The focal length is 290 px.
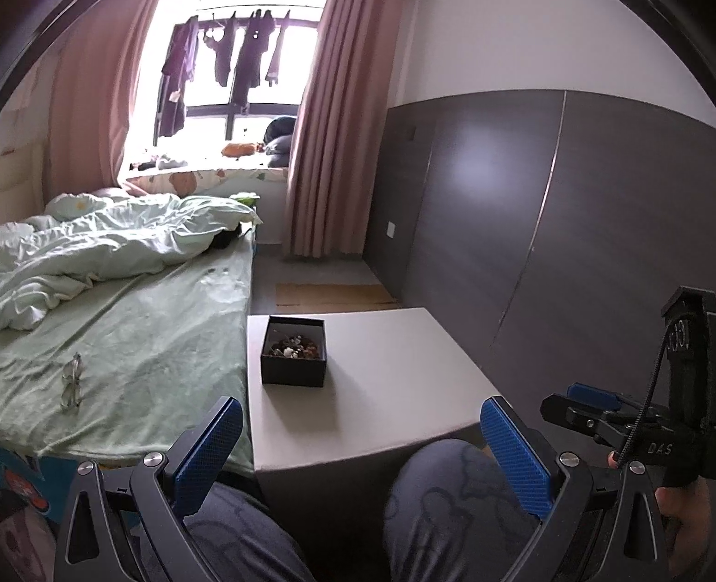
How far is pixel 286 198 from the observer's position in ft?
5.813

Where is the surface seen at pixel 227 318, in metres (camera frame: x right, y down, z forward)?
(-0.281, 0.056, 0.567)

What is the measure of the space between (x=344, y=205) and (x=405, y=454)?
1.770m

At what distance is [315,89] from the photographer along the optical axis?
1.438m

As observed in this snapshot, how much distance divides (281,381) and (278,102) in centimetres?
278.3

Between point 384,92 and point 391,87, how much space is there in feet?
0.323

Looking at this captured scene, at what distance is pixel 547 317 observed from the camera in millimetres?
699

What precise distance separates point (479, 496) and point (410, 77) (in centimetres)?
209.6

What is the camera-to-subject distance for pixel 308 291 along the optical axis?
1.642 m

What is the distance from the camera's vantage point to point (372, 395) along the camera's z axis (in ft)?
1.451

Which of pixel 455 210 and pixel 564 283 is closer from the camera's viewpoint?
pixel 564 283

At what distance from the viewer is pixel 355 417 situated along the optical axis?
395 millimetres

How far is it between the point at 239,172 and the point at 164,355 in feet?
5.321

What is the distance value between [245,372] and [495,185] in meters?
0.974

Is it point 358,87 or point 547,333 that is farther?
point 358,87

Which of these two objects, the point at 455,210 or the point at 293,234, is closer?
the point at 455,210

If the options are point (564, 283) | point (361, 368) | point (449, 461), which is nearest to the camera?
point (449, 461)

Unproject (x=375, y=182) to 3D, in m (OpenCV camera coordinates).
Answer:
(0.122, -0.775, 1.937)

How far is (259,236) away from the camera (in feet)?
6.382

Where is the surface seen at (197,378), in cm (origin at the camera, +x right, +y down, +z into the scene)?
(-26.6, 13.9, 40.1)

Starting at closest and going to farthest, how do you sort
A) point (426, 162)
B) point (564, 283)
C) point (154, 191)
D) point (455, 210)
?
1. point (564, 283)
2. point (455, 210)
3. point (426, 162)
4. point (154, 191)

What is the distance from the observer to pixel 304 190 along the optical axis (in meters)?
1.755

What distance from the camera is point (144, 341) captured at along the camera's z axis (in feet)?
1.440
